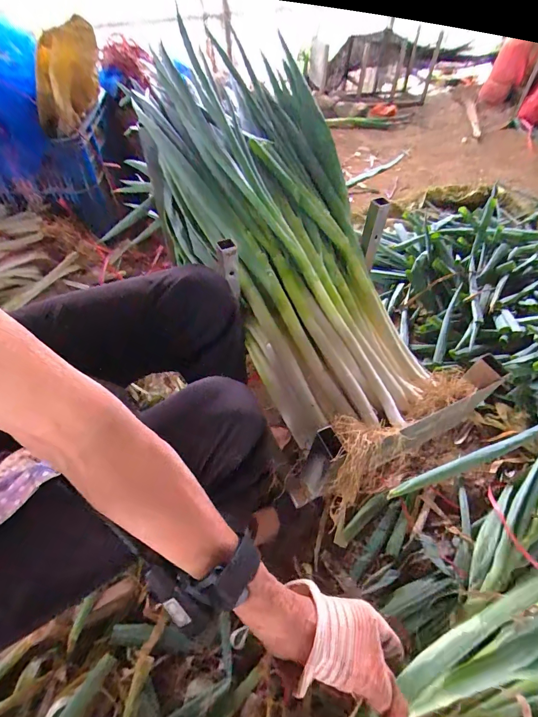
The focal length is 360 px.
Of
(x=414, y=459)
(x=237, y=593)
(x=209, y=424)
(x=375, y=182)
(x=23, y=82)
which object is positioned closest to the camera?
(x=237, y=593)

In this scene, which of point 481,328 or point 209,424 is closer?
point 209,424

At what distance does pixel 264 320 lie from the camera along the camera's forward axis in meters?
0.578

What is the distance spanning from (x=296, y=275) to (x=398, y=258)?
597 millimetres

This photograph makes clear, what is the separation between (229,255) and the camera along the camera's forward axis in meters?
0.529

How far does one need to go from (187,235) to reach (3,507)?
0.518 m

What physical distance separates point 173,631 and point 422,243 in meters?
1.124

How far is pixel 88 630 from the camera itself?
0.555 meters

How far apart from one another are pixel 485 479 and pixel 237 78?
1019 millimetres

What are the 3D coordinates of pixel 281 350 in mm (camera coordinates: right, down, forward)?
(19, -13, 570)

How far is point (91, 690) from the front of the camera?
0.509 metres

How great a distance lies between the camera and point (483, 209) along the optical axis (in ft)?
3.476

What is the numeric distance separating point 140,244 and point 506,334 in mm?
1068

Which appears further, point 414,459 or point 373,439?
point 414,459

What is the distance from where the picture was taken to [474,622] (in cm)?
33.5

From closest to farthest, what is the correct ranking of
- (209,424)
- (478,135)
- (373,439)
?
(209,424) → (373,439) → (478,135)

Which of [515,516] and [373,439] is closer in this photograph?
[373,439]

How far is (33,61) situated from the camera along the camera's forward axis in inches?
33.92

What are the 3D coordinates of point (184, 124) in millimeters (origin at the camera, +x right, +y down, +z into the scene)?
(-147, -409, 625)

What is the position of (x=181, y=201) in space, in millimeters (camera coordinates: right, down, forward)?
(-154, -277, 631)

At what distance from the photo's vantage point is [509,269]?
973 mm

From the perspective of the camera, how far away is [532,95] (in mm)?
1536

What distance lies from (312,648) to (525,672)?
0.243 meters
